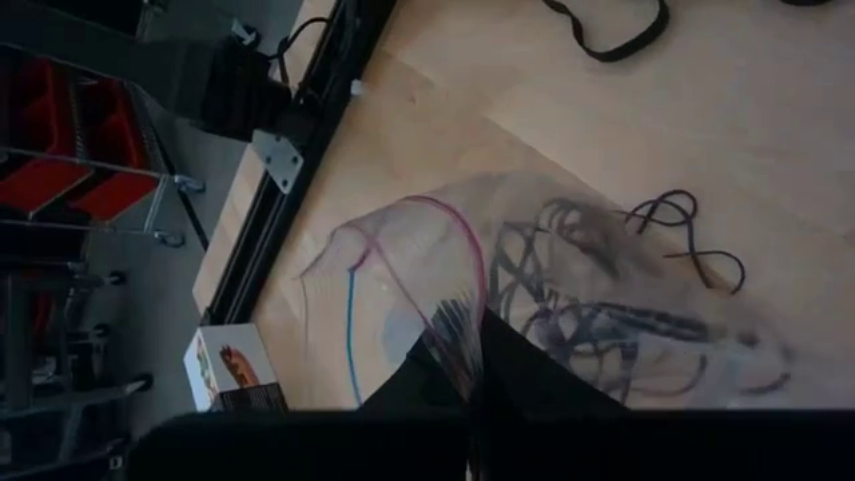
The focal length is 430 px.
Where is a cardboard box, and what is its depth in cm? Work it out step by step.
Location: (227, 365)
Edges: (186, 368), (271, 368)
Span in the image = 271 - 186 = 85 px
True span ≈ 10.2 cm
Depth = focal length × true span / span in the image = 430 × 10.2 / 85 = 51.6 cm
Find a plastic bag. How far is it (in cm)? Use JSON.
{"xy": [502, 245], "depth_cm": 31.8}
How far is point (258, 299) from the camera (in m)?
0.566
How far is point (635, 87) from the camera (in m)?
0.267
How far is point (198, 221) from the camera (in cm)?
261.2
